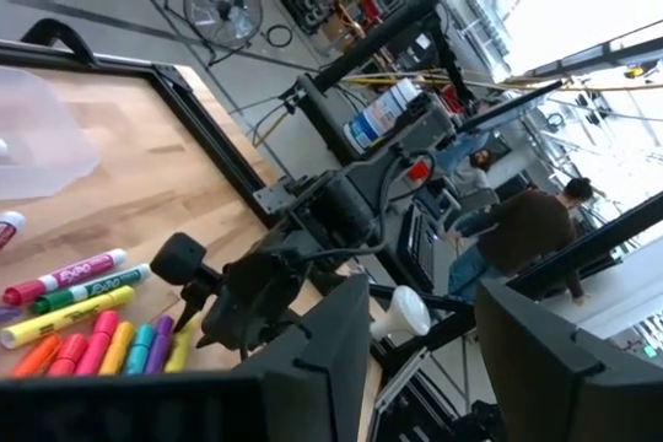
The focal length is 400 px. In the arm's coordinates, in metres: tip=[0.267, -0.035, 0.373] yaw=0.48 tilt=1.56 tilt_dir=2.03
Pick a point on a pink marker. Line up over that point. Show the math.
Pink marker: at (21, 294)
Where the gripper would land: below the picture
Gap right in the picture ≈ -0.086 m
Gap up in the picture ≈ 0.209 m
Picture right, in the arm's axes = (cos(yaw), sin(yaw)) = (cos(0.48), sin(0.48)) = (0.887, 0.462)
Picture up, in the arm's axes = (-sin(yaw), cos(yaw)) = (-0.462, 0.887)
Move = gap right × picture right + gap up × picture up = -0.086 × (0.887, 0.462) + 0.209 × (-0.462, 0.887) = (-0.173, 0.146) m
Goal = tip + move = (0.267, -0.035) + (-0.173, 0.146) = (0.094, 0.111) m
Length of the move = √((-0.173)² + 0.146²) = 0.226 m
Lined up already (within 0.02 m)? 0.226 ≥ 0.02, so no
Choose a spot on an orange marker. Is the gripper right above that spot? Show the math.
Orange marker: at (37, 360)
Where the gripper would land: below the picture
Gap right in the picture ≈ -0.034 m
Gap up in the picture ≈ 0.175 m
Picture right, in the arm's axes = (cos(yaw), sin(yaw)) = (cos(0.48), sin(0.48)) = (0.887, 0.462)
Picture up, in the arm's axes = (-sin(yaw), cos(yaw)) = (-0.462, 0.887)
Move = gap right × picture right + gap up × picture up = -0.034 × (0.887, 0.462) + 0.175 × (-0.462, 0.887) = (-0.111, 0.140) m
Goal = tip + move = (0.267, -0.035) + (-0.111, 0.140) = (0.156, 0.105) m
Length of the move = √((-0.111)² + 0.140²) = 0.179 m
Lined up (within 0.02 m)? 0.179 ≥ 0.02, so no
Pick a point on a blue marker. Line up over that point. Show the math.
Blue marker: at (146, 332)
Where the gripper would land: below the picture
Gap right in the picture ≈ 0.015 m
Gap up in the picture ≈ 0.260 m
Picture right, in the arm's axes = (cos(yaw), sin(yaw)) = (cos(0.48), sin(0.48)) = (0.887, 0.462)
Picture up, in the arm's axes = (-sin(yaw), cos(yaw)) = (-0.462, 0.887)
Move = gap right × picture right + gap up × picture up = 0.015 × (0.887, 0.462) + 0.260 × (-0.462, 0.887) = (-0.107, 0.238) m
Goal = tip + move = (0.267, -0.035) + (-0.107, 0.238) = (0.160, 0.203) m
Length of the move = √((-0.107)² + 0.238²) = 0.261 m
Lined up already (within 0.02 m)? 0.261 ≥ 0.02, so no
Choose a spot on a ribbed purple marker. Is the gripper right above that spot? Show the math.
Ribbed purple marker: at (157, 356)
Where the gripper would land: below the picture
Gap right in the picture ≈ 0.040 m
Gap up in the picture ≈ 0.246 m
Picture right, in the arm's axes = (cos(yaw), sin(yaw)) = (cos(0.48), sin(0.48)) = (0.887, 0.462)
Picture up, in the arm's axes = (-sin(yaw), cos(yaw)) = (-0.462, 0.887)
Move = gap right × picture right + gap up × picture up = 0.040 × (0.887, 0.462) + 0.246 × (-0.462, 0.887) = (-0.078, 0.237) m
Goal = tip + move = (0.267, -0.035) + (-0.078, 0.237) = (0.189, 0.202) m
Length of the move = √((-0.078)² + 0.237²) = 0.250 m
Lined up (within 0.02 m)? 0.250 ≥ 0.02, so no
